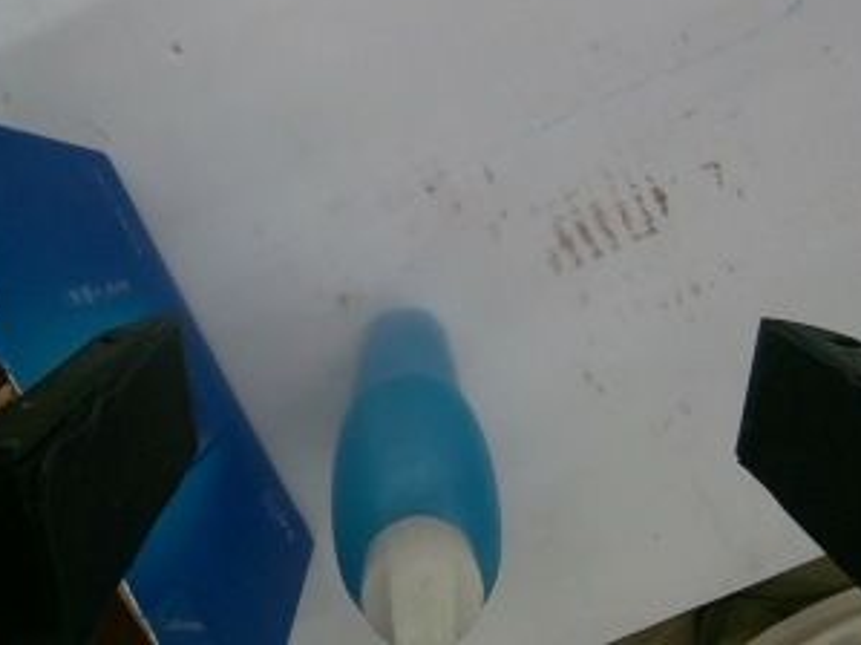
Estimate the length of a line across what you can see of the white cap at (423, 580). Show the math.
Physical size ≈ 3.1 cm
Endpoints: (364, 580), (482, 580)
Size in the image = 482 − 364 = 118 px
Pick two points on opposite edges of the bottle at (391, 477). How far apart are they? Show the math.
Physical size ≈ 4.9 cm
Endpoints: (335, 477), (493, 477)
Size in the image = 493 − 335 = 158 px
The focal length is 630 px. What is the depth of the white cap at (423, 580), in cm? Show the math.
Depth = focal length × physical size ÷ size in the image = 630 × 3.1 ÷ 118 = 16.6 cm
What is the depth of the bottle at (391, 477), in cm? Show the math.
Depth = focal length × physical size ÷ size in the image = 630 × 4.9 ÷ 158 = 19.5 cm
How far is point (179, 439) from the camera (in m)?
0.095
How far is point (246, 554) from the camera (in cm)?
27.5
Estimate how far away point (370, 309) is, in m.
0.345
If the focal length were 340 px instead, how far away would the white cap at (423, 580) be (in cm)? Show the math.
Depth = focal length × physical size ÷ size in the image = 340 × 3.1 ÷ 118 = 8.9 cm
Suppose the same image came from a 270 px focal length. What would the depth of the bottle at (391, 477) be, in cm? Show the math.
Depth = focal length × physical size ÷ size in the image = 270 × 4.9 ÷ 158 = 8.4 cm
